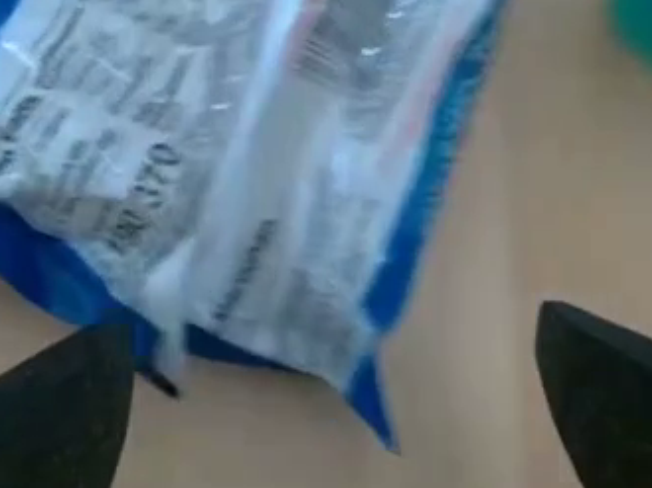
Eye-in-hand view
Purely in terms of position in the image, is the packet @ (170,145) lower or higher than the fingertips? Higher.
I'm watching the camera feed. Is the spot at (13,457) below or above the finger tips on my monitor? Below.
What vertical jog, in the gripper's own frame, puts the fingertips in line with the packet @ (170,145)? Up 31 millimetres.
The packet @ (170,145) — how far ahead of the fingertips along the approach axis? 17 millimetres.
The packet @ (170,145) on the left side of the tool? Yep.
